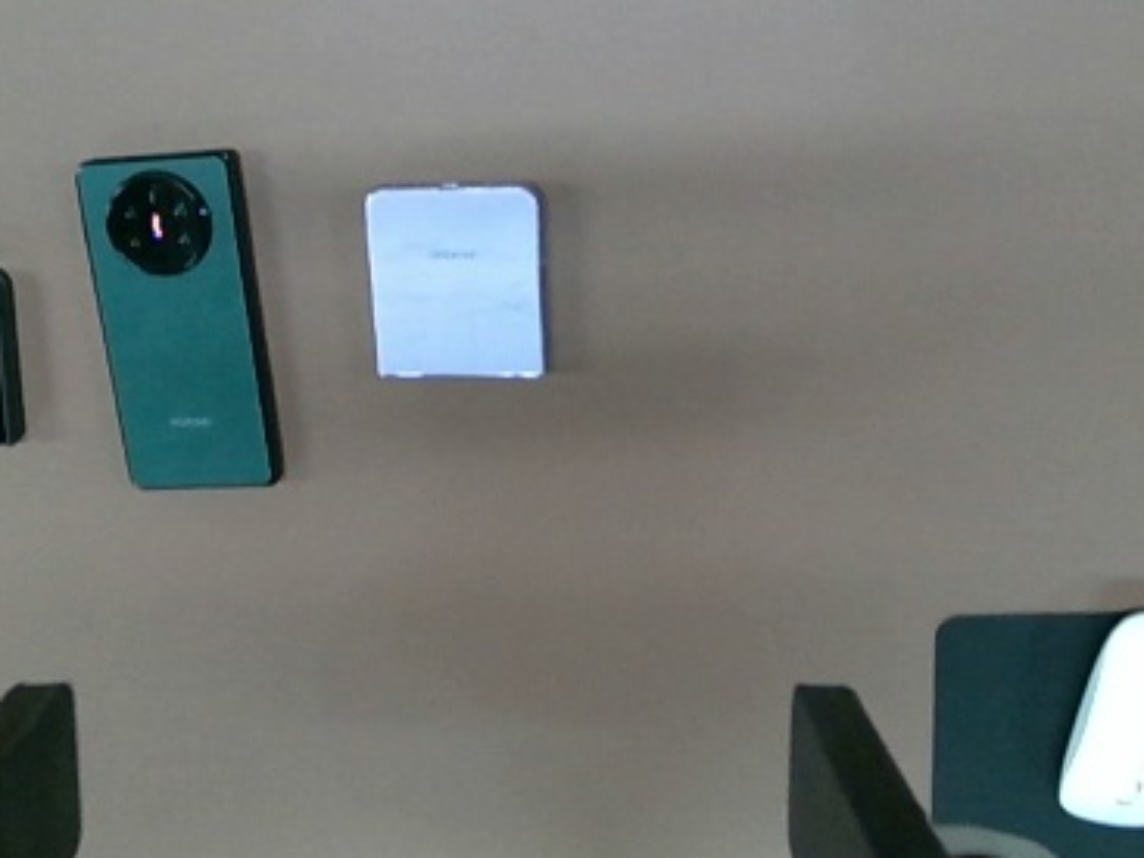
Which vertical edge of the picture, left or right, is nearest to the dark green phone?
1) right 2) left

2

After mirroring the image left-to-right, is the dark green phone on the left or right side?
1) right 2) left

1

